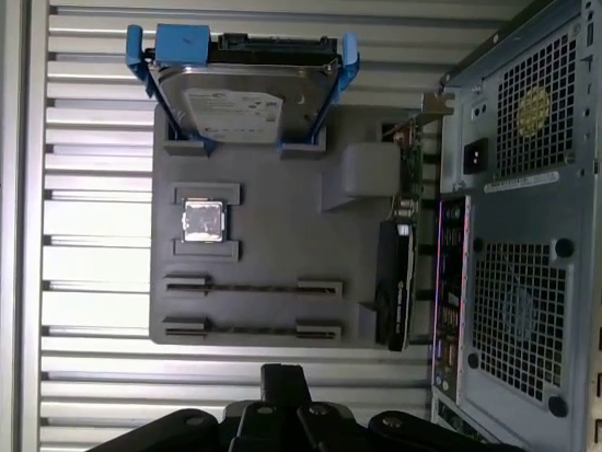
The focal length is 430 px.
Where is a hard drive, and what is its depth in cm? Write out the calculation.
Location: (231, 99)
Edge pixels: (144, 82), (340, 93)
Span in the image = √((340 - 144)² + (93 - 82)²) = 196 px
True span ≈ 11.0 cm
Distance = focal length × true span / span in the image = 430 × 11.0 / 196 = 24.1 cm
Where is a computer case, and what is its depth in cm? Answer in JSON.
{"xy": [514, 252], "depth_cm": 26.1}
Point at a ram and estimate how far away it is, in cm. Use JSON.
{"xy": [252, 287], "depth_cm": 36.4}
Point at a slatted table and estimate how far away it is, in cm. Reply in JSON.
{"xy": [89, 120], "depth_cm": 37.1}
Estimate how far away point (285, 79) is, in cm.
22.8
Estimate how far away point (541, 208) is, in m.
0.239
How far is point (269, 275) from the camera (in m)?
0.366
